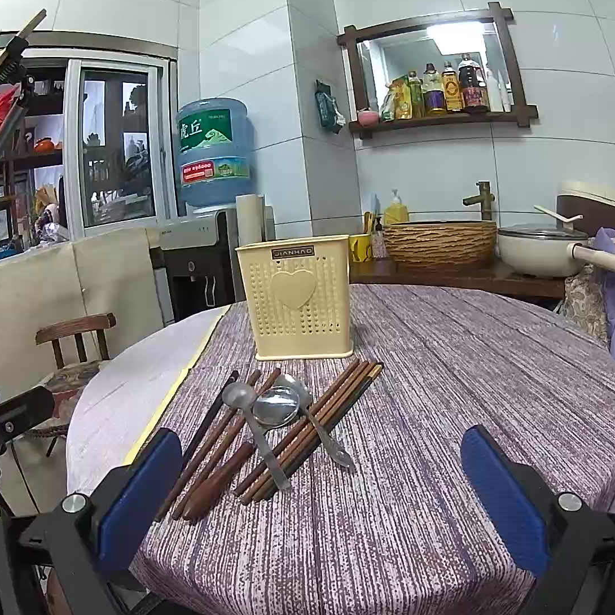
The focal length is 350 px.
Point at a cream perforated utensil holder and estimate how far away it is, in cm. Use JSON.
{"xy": [297, 280], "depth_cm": 42.6}
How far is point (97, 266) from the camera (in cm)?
96.5
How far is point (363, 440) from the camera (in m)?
0.280
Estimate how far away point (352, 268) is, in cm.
116.8
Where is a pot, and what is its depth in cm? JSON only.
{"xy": [551, 251], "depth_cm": 71.9}
